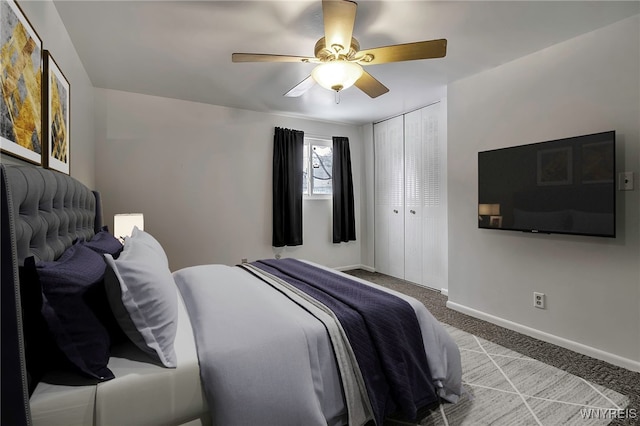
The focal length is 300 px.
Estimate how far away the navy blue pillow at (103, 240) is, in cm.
185.4
